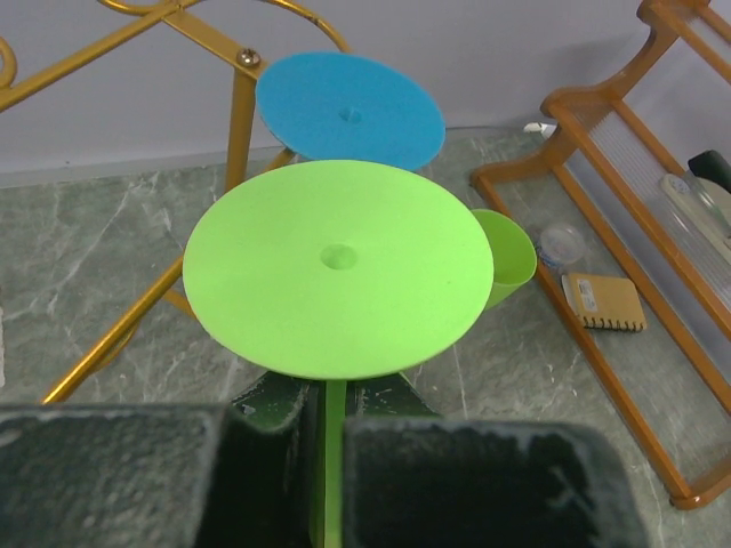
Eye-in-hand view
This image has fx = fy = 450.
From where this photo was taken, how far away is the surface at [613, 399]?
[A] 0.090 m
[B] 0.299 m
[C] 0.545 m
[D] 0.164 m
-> C
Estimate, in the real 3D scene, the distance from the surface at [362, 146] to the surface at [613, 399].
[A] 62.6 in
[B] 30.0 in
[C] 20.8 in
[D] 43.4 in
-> C
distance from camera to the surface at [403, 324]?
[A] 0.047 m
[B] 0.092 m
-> B
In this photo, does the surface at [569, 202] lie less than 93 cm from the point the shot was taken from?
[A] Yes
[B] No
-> A
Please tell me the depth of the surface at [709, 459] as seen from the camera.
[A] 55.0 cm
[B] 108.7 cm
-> A
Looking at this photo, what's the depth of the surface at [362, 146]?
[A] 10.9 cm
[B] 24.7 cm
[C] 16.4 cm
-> C
